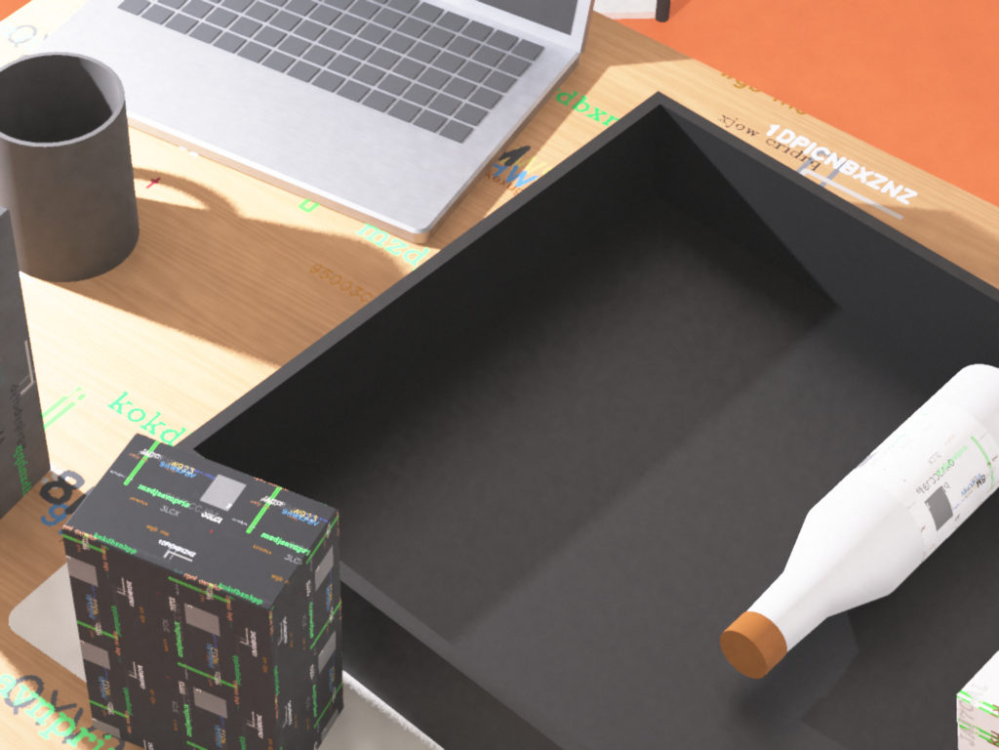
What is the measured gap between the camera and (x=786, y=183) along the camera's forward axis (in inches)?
54.55

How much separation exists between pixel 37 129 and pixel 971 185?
61.81 inches

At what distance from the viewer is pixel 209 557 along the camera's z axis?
3.509 feet

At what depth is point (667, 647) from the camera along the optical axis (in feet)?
4.055

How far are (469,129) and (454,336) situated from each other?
180 millimetres

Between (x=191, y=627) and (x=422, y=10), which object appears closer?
(x=191, y=627)

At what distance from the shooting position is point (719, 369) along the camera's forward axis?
1.375m

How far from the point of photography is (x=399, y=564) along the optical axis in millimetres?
1268

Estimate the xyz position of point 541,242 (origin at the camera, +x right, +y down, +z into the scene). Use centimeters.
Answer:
(2.5, -7.8, 140.2)

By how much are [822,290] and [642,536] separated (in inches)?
8.72

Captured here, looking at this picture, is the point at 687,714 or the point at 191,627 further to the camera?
the point at 687,714

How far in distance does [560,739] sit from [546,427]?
0.890 ft

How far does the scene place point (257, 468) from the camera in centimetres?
128.5

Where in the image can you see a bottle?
(879,520)

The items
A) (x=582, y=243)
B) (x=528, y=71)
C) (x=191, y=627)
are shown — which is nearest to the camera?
(x=191, y=627)

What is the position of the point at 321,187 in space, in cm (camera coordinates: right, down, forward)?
(-11.0, -11.6, 145.9)

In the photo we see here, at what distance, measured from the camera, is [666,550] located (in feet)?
4.203

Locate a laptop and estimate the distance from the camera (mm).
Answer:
(339,90), 1521 mm

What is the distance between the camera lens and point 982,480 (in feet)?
4.155
